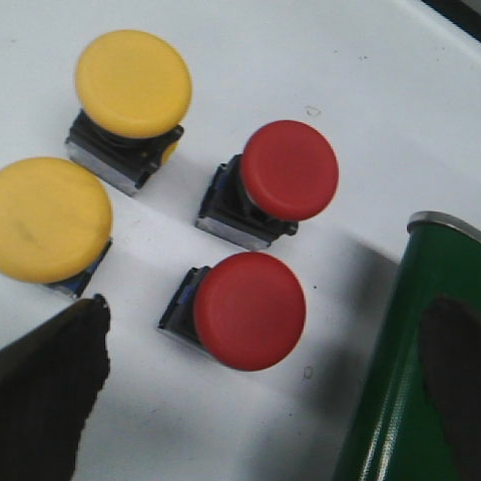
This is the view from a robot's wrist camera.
Which horizontal direction in the frame leads the red button at pixel (250, 308) to the yellow button at pixel (42, 212)?
[A] right [B] left
Answer: B
Would the robot find the red button at pixel (250, 308) narrow enough for its fingers, which open to 0.02 m?
[A] No [B] Yes
Answer: A
quick one: in the image, would the red button at pixel (250, 308) go down or up to get to the yellow button at pixel (42, 212)?
[A] down [B] up
Answer: B
